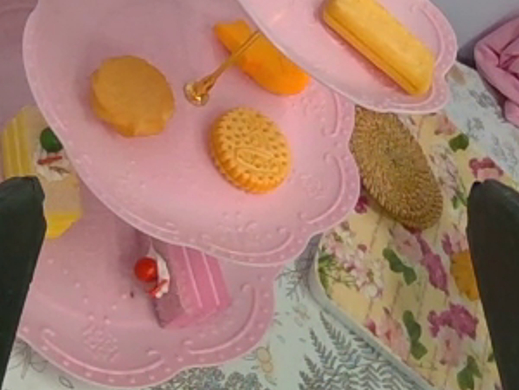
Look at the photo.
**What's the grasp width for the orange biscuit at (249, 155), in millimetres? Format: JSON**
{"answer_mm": 46}

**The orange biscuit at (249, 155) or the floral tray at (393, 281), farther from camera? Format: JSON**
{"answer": "floral tray"}

